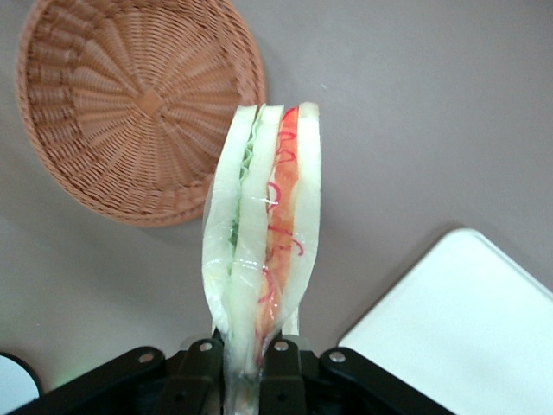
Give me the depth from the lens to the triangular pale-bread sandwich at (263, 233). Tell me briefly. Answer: About 142 mm from the camera.
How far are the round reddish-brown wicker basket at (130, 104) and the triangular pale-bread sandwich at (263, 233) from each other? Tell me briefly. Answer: 358 mm or so.
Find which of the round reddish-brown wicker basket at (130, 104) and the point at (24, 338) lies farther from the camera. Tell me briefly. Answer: Farther: the point at (24, 338)
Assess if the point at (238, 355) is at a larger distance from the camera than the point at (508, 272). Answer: no
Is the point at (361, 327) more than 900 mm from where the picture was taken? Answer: no
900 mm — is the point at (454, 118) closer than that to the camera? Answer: yes
